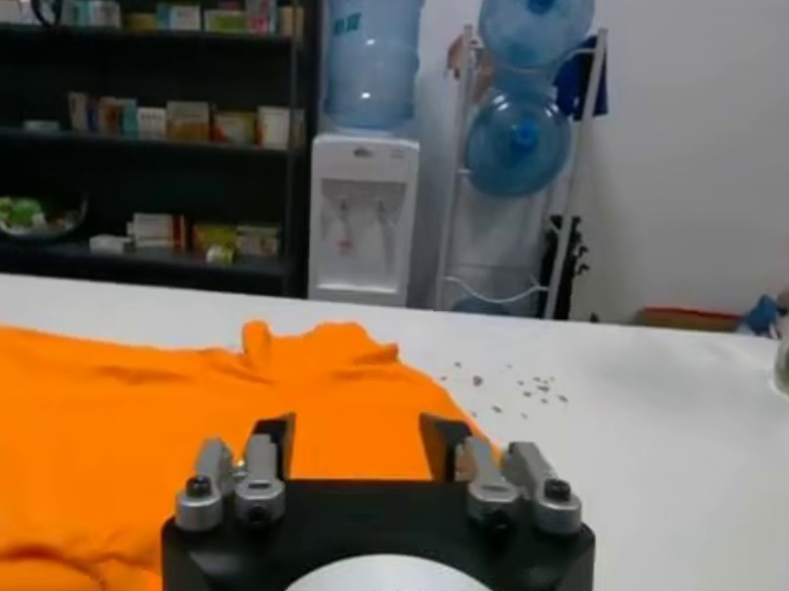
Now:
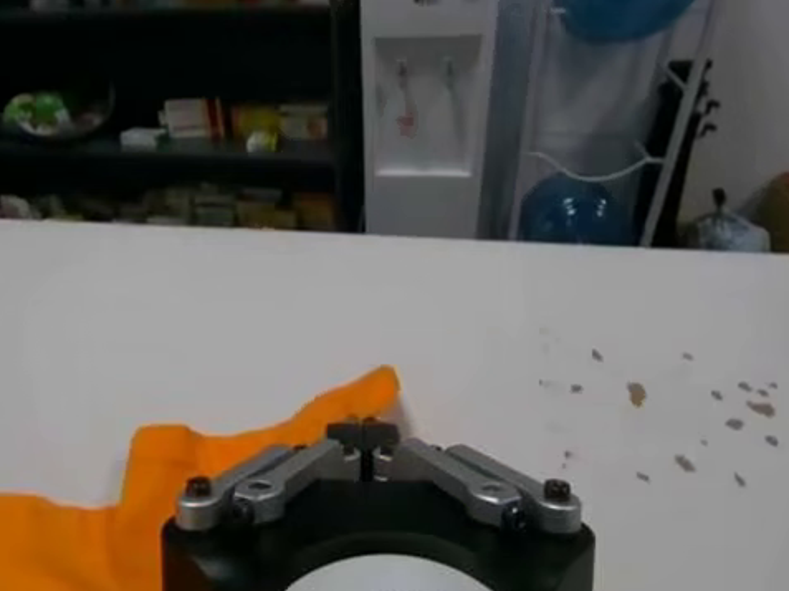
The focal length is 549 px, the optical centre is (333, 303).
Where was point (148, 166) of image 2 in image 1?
[114, 268]
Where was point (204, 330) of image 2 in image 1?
[212, 344]
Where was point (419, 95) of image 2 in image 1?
[356, 225]
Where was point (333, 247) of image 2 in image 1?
[295, 306]
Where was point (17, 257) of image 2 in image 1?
[65, 300]
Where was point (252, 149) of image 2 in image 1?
[210, 260]
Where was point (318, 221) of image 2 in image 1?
hidden
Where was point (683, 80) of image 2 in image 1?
[559, 229]
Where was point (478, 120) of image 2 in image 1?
[403, 247]
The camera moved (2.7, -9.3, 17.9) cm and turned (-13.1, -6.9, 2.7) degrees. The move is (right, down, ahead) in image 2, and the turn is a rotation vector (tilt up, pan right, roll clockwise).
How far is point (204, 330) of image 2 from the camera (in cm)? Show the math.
In image 1: (212, 344)
Lens distortion: small
Corrected for the turn = (212, 344) rotated by (13.1, 6.9, -2.7) degrees = (278, 222)
Parallax in y = 222 − 330 = -108 px
Pixels from centre = 222 − 303 = -81 px
Depth = (focal length × move down − pixels from centre × move ahead) ÷ parallax = (549 × (-9.3) − (-81) × 17.9) ÷ (-108) = (-5105.7 − (-1449.9)) ÷ (-108) = -3655.8 ÷ (-108) = 33.9 cm
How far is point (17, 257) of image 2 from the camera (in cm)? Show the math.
In image 1: (65, 300)
Lens distortion: small
Corrected for the turn = (65, 300) rotated by (13.1, 6.9, -2.7) degrees = (135, 186)
Parallax in x = 135 − 17 = 118 px
Pixels from centre = 135 − 333 = -198 px
Depth = (focal length × move right − pixels from centre × move ahead) ÷ parallax = (549 × 2.7 − (-198) × 17.9) ÷ 118 = (1482.3 − (-3544.2)) ÷ 118 = 5026.5 ÷ 118 = 42.6 cm
